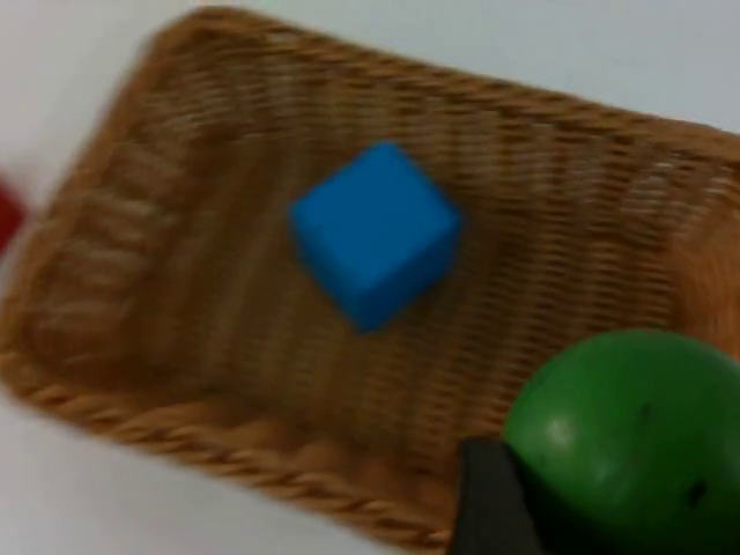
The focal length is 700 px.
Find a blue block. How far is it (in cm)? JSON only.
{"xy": [376, 230], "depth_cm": 27.9}
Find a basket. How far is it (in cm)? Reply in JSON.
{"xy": [168, 328], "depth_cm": 32.7}
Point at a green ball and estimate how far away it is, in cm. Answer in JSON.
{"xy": [622, 433], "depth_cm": 9.5}
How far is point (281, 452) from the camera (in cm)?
25.7
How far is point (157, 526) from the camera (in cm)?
30.1
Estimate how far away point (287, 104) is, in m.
0.350
